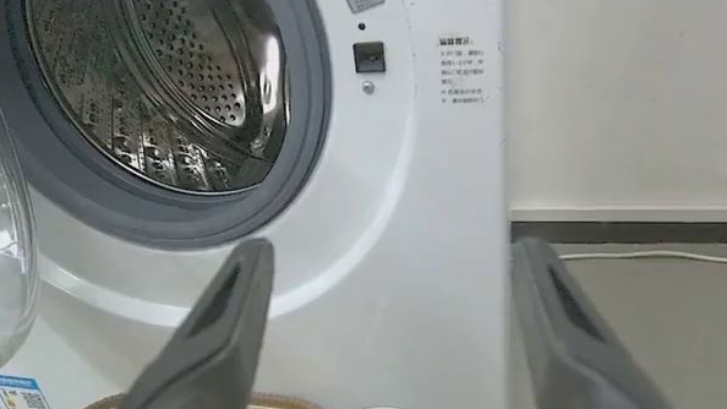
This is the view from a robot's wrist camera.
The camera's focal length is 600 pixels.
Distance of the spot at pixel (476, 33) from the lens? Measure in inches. 15.6 inches.
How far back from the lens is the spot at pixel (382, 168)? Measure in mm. 477 millimetres.
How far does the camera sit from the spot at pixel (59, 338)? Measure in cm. 63.9 centimetres.
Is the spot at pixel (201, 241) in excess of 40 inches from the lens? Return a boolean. False
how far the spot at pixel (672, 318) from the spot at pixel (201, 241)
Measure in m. 0.675 metres.
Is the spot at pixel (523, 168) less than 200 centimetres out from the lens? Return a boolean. True
